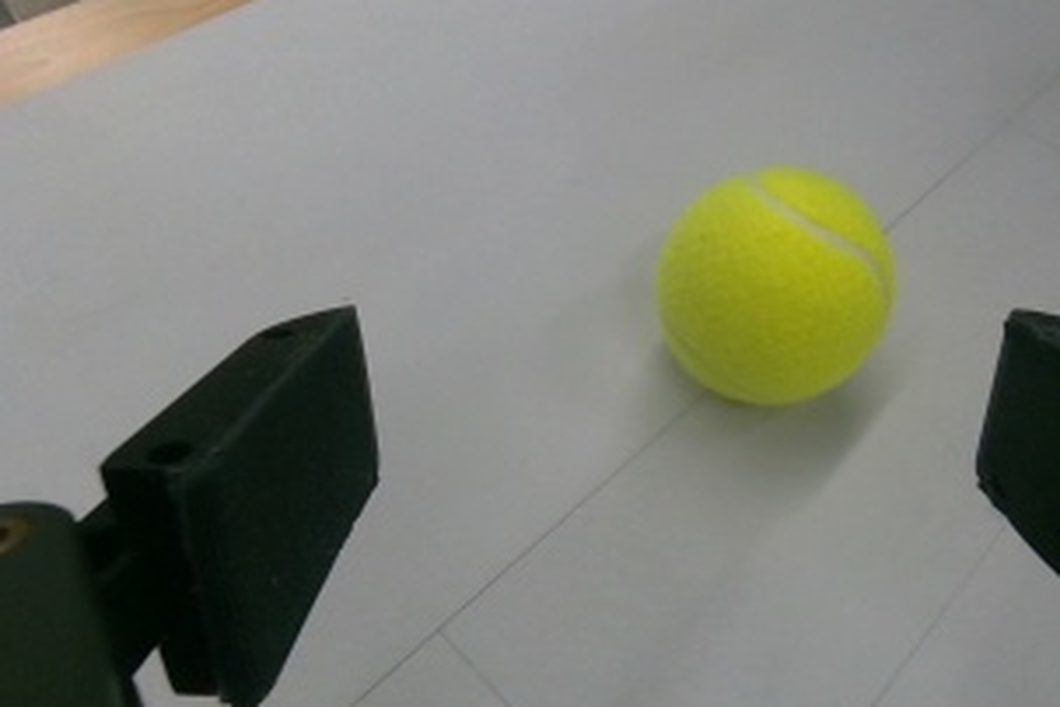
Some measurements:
Before I do anything, I need to know how wide the ball seen at (778, 288) is. (in centimetres)
=> 6.2
